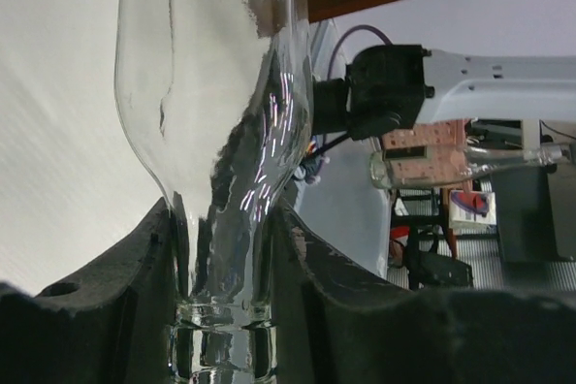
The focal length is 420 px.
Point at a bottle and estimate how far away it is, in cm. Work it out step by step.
Position in the image: (430, 166)
Edges: (468, 145), (471, 178)
Apparent size = √((471 - 468)² + (178 - 145)²) = 33 px
True size ≈ 6.9 cm
Depth = focal length × true size / apparent size = 420 × 6.9 / 33 = 87.8 cm
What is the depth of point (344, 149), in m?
0.710
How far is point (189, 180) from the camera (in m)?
0.110
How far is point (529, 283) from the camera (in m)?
3.670
